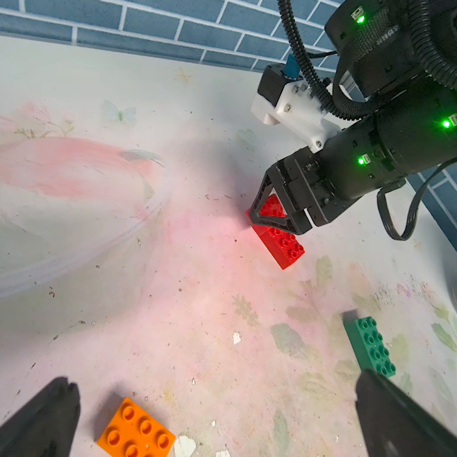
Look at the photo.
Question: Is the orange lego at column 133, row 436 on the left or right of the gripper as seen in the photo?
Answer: left

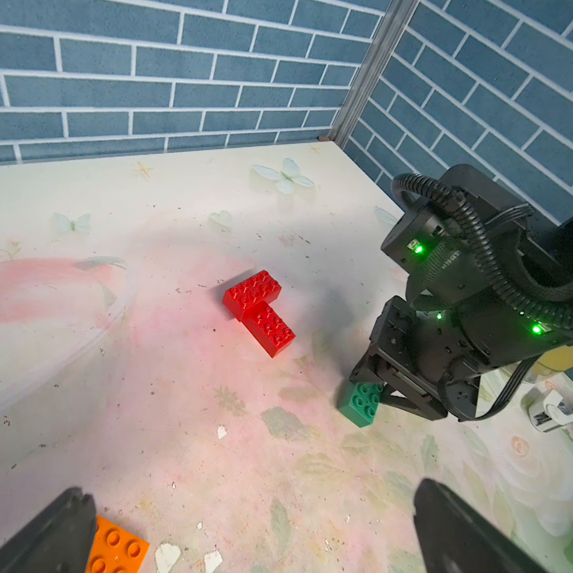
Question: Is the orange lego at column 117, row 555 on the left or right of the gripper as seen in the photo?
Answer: left

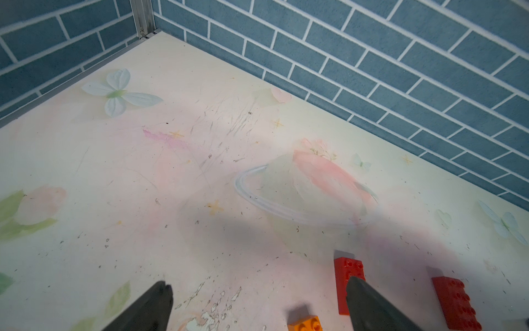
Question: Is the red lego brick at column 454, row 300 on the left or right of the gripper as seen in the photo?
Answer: right

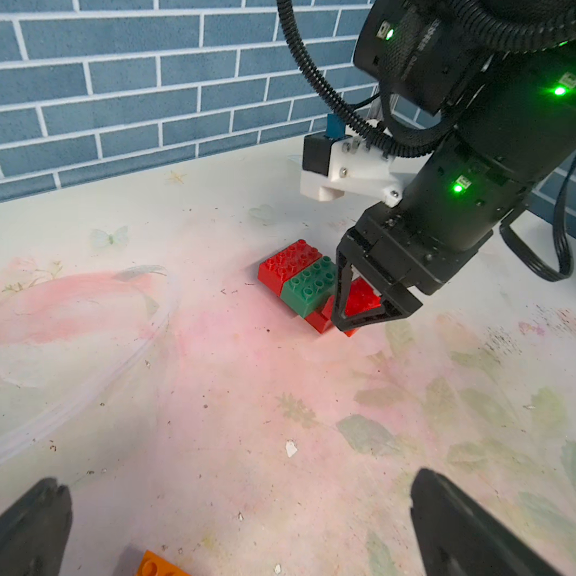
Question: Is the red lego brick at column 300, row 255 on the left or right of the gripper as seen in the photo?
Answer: right

